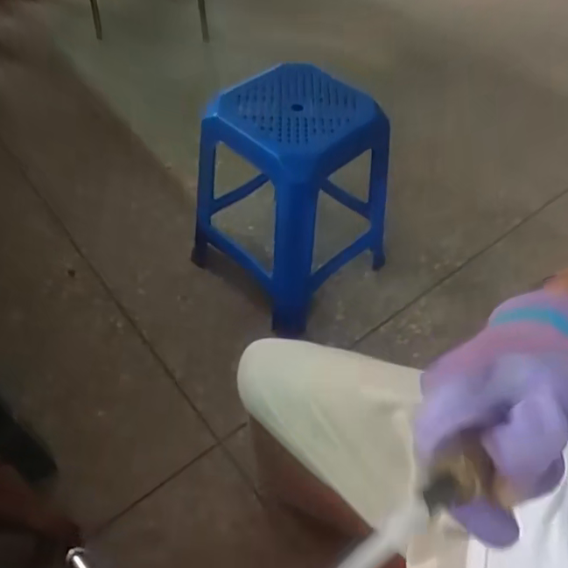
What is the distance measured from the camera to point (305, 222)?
1112 millimetres

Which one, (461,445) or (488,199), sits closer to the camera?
(461,445)

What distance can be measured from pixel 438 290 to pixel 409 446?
804 mm

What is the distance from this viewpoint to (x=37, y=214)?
52.83 inches

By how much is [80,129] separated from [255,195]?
1.876 ft

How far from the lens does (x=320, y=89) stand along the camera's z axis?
39.04 inches

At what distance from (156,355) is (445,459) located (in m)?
0.978

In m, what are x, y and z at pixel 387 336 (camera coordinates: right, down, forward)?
(0.229, 0.116, 1.167)

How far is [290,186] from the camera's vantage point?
0.996m

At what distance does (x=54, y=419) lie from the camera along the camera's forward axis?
1.023m

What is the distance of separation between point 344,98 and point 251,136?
0.212 m

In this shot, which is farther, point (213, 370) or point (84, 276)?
point (84, 276)

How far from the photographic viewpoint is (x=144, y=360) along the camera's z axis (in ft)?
3.726

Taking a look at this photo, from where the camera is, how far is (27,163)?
1.395m

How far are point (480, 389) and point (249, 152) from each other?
0.794 meters

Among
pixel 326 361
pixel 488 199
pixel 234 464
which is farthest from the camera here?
pixel 488 199

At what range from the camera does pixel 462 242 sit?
1455mm

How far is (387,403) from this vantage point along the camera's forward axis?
0.504 meters

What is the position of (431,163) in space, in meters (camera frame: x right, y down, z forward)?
(0.375, -0.308, 1.327)

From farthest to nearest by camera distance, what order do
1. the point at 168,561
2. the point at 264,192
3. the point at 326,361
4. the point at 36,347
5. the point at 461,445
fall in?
the point at 264,192
the point at 36,347
the point at 168,561
the point at 326,361
the point at 461,445

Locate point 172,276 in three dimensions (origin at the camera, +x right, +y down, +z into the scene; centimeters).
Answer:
(-27.3, -2.0, 130.3)

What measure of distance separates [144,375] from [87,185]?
0.546 m

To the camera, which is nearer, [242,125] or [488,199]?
[242,125]
